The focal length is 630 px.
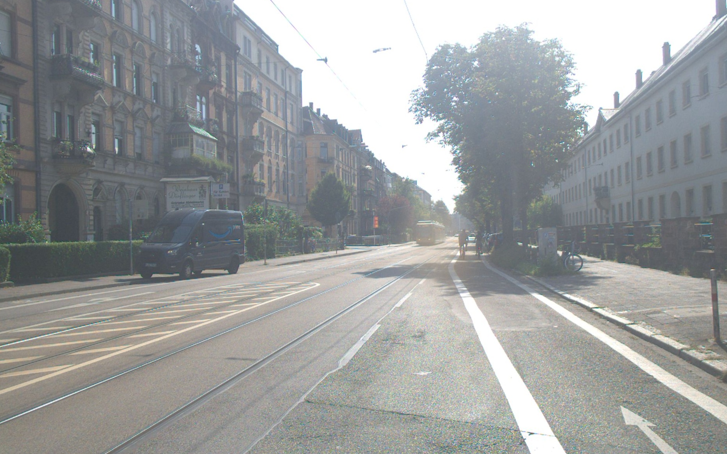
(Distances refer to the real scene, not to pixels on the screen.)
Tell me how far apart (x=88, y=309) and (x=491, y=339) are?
952 centimetres

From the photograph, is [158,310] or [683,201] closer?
[158,310]

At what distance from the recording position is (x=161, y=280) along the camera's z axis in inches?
945

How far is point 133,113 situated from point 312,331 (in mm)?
31544

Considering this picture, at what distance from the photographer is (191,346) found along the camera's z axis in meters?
8.92

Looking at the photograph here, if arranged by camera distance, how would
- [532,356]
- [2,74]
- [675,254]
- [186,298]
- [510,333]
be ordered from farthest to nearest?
[2,74], [675,254], [186,298], [510,333], [532,356]

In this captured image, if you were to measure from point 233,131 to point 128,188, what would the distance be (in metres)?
17.6

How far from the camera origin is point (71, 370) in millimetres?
7505

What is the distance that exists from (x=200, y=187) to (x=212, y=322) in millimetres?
24438

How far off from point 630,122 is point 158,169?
34859mm

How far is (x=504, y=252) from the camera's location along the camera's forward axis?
31.2 metres

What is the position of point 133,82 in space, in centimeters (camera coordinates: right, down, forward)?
(-1375, -827, 3785)

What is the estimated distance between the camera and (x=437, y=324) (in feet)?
34.3

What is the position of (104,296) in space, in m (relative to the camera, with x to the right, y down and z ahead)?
(-6.97, 1.79, 17.05)

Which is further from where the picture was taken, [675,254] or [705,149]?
[705,149]

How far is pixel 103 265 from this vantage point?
80.8ft

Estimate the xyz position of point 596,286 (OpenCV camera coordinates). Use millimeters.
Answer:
(5848, 1433, 15777)

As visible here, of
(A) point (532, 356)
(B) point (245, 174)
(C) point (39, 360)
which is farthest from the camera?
(B) point (245, 174)

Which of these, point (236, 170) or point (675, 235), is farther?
point (236, 170)

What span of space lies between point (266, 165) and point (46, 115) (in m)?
32.7

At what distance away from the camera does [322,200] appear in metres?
76.5

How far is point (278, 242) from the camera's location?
162 ft

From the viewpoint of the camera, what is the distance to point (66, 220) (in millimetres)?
33024
